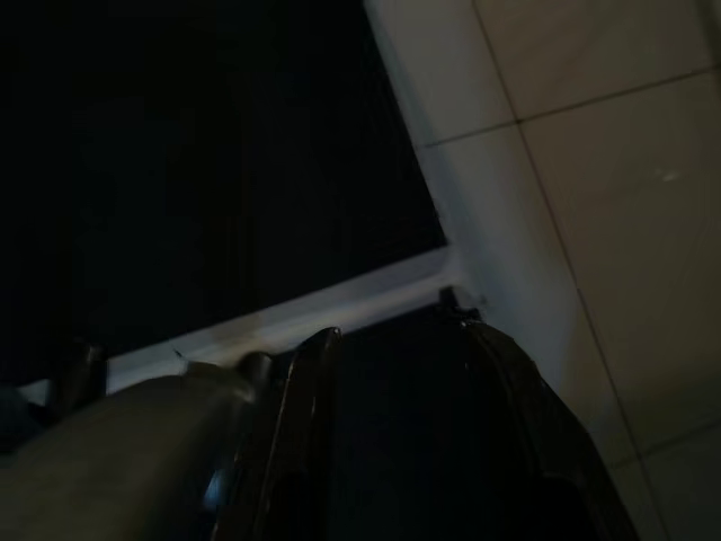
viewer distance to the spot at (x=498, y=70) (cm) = 57.5
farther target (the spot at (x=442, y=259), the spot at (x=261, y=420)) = spot at (x=442, y=259)
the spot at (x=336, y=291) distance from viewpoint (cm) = 46.3
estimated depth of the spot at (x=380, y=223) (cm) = 47.8
